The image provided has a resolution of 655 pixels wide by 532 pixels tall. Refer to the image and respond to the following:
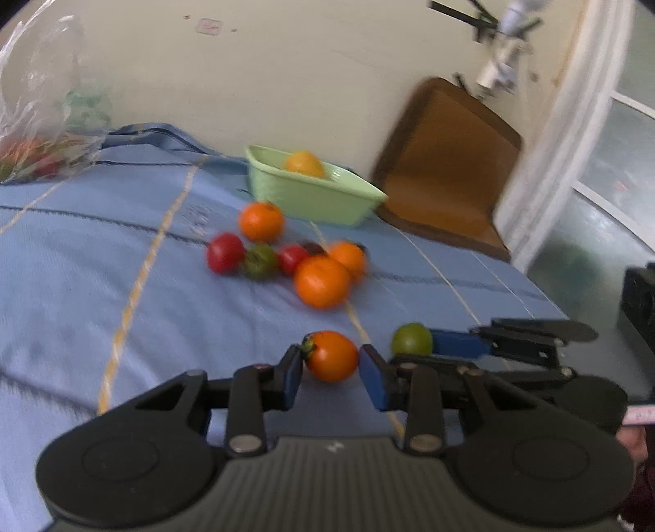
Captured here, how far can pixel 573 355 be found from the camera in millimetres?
141

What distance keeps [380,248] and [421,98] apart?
0.295 metres

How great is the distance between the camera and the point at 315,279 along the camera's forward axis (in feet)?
0.682

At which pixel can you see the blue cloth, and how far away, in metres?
(102, 262), 0.167 metres

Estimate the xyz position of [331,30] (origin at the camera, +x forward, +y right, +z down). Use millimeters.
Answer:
(347, -6, -381)

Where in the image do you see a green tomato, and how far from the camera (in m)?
[411, 339], 0.186 m

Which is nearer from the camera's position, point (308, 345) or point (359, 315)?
point (308, 345)

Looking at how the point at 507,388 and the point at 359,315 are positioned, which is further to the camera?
the point at 359,315

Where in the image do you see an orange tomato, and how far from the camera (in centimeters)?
(331, 356), 14.1 centimeters

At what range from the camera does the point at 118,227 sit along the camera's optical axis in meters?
0.202

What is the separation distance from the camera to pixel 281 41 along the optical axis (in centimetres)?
34.0

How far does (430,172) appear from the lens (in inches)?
21.39

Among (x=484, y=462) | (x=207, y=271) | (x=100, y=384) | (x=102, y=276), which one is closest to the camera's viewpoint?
(x=484, y=462)

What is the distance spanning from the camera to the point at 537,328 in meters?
0.178

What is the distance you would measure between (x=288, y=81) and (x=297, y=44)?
6.3 centimetres

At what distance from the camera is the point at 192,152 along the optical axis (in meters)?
0.386

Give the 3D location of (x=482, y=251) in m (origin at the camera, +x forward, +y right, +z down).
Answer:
(0.544, 0.285, -0.059)

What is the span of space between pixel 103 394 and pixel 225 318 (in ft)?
0.295

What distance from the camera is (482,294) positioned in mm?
365

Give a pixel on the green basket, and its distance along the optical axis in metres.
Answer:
(313, 197), 0.327 metres

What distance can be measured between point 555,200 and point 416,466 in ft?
2.451
